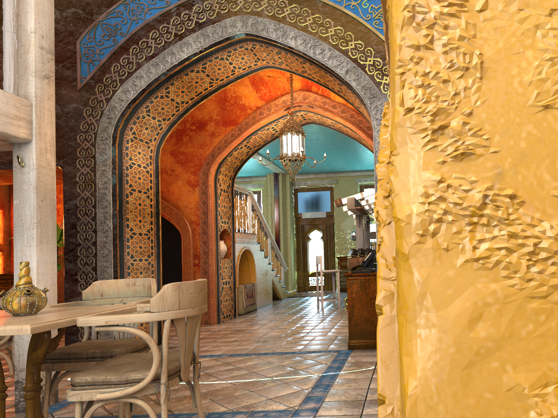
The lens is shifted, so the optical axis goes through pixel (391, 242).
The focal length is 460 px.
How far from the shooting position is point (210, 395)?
4.45 meters

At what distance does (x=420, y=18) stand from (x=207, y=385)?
199 inches

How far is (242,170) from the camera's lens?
16.2 meters

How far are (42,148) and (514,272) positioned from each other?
5277 millimetres

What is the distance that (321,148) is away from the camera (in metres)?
13.5

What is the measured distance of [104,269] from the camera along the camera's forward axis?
6293 millimetres

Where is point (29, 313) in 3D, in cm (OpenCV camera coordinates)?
(-223, 44, 286)

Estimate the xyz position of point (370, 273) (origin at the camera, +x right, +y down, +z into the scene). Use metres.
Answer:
(-0.27, 0.42, 6.28)

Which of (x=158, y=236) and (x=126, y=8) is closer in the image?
(x=126, y=8)

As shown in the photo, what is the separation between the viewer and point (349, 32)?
6344 mm

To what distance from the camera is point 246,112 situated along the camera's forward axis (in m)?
9.64

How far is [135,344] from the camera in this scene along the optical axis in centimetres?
368

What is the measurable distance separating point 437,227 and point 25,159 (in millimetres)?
5199

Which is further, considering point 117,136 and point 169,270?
point 169,270

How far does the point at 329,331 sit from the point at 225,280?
342cm

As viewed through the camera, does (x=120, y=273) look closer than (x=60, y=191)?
Yes

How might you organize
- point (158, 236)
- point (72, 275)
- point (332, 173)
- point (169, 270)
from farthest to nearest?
point (332, 173), point (169, 270), point (158, 236), point (72, 275)

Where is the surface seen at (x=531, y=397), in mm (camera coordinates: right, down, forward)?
(135, 147, 439)

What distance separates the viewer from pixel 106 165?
635cm

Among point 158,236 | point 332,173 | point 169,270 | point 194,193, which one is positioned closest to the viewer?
point 158,236

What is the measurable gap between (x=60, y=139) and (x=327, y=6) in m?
4.13

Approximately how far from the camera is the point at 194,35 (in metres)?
6.33

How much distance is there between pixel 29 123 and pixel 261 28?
3142 millimetres
